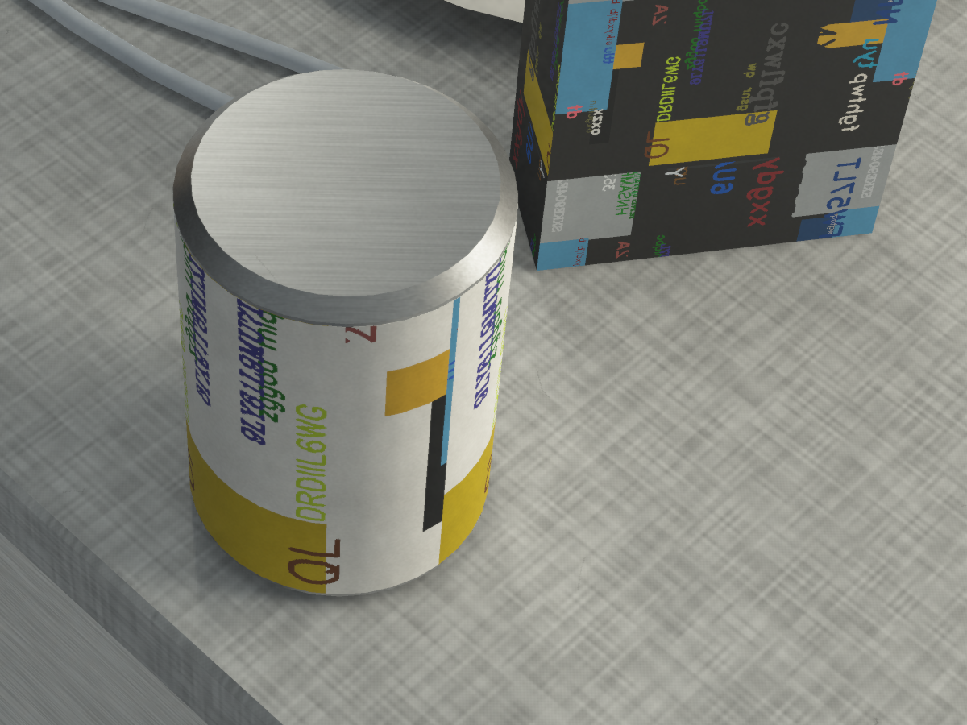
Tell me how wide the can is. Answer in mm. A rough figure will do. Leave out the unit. 72
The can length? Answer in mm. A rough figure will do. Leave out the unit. 126
